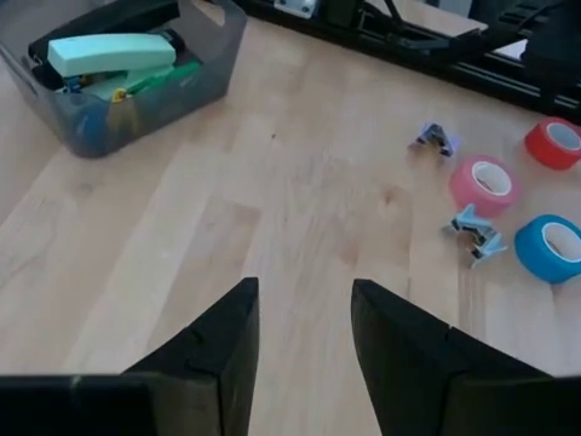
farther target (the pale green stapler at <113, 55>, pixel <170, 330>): The pale green stapler at <113, 55>.
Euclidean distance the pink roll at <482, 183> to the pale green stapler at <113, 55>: 37.1cm.
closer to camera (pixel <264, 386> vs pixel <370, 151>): Pixel <264, 386>.
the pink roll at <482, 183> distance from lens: 40.4cm.
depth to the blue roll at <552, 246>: 37.8cm.
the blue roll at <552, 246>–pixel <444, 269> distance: 10.8cm.
